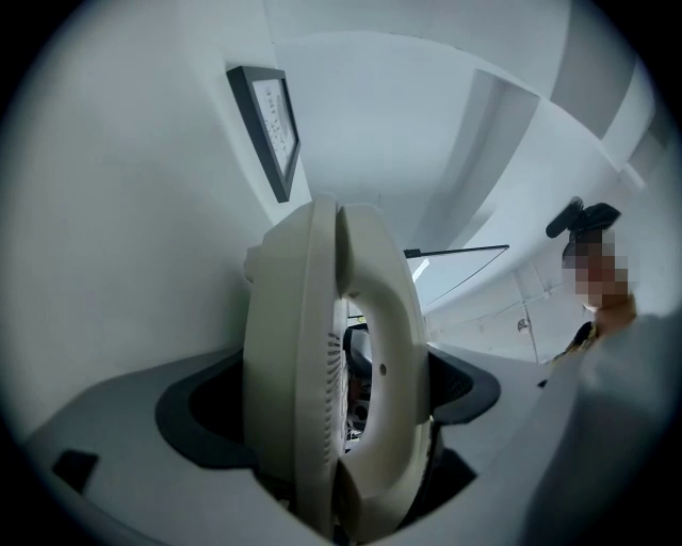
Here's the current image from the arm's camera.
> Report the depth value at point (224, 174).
around 91 millimeters
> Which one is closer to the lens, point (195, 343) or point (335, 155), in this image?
point (195, 343)
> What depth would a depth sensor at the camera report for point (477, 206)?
around 551 millimeters
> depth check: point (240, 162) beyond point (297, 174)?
no
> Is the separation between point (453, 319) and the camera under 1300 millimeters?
no
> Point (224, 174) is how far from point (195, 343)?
around 111 millimeters
